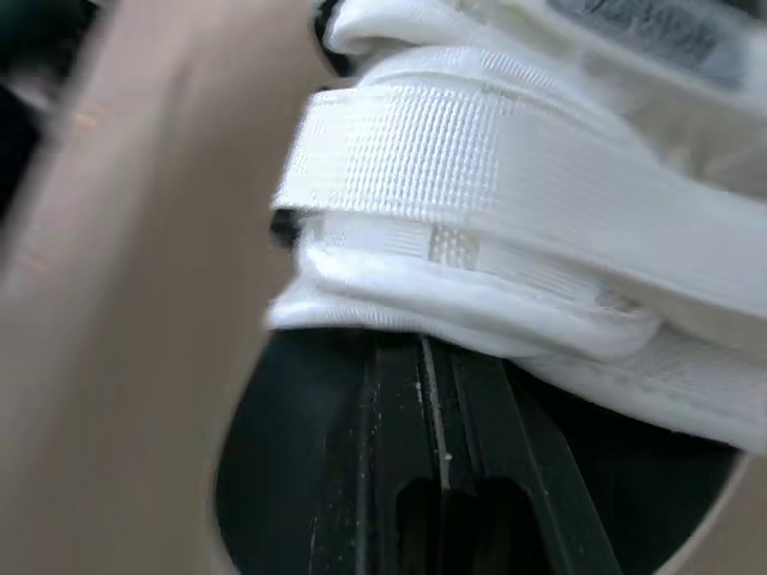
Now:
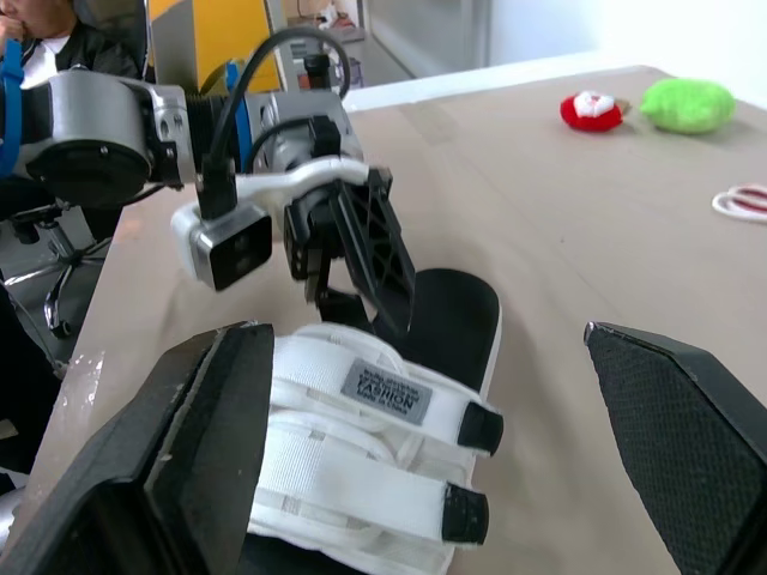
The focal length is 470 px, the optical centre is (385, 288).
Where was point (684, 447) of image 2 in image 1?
on the gripper
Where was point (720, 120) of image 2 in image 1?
out of view
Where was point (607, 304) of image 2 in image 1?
out of view
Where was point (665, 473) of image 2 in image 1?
on the gripper
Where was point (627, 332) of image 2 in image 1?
on the gripper
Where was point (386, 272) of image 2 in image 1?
out of view
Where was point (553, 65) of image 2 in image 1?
out of view
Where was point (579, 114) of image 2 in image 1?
out of view
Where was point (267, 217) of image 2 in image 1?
out of view
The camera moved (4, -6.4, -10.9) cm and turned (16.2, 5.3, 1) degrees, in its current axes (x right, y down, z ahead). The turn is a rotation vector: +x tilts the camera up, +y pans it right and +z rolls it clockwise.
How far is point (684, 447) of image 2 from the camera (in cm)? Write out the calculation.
In image 1: it moves with the camera, so can't triangulate
Estimated depth ≈ 6.9 cm
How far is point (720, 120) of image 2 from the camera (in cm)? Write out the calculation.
In image 1: out of view, so can't triangulate
Estimated depth ≈ 52.4 cm
